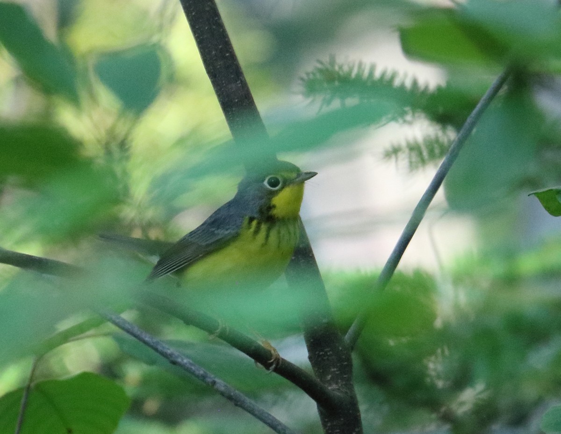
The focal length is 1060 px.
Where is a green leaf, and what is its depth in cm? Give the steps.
Pixel: (494, 156)
Opposite edges: (459, 210), (530, 102)
Apparent size = sqrt((530 - 459)^2 + (210 - 102)^2) = 129 px
Physical size: about 5.6 cm
Depth = focal length * physical size / apparent size = 1060 * 5.6 / 129 = 46.0 cm
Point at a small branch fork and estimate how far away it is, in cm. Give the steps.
Pixel: (426, 203)
Opposite edges: (347, 342), (508, 68)
Apparent size = sqrt((508 - 347)^2 + (342 - 68)^2) = 318 px
Physical size: about 16.6 cm
Depth = focal length * physical size / apparent size = 1060 * 16.6 / 318 = 55.3 cm
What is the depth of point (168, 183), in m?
0.302
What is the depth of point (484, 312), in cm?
67.9
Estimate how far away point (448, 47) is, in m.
0.383
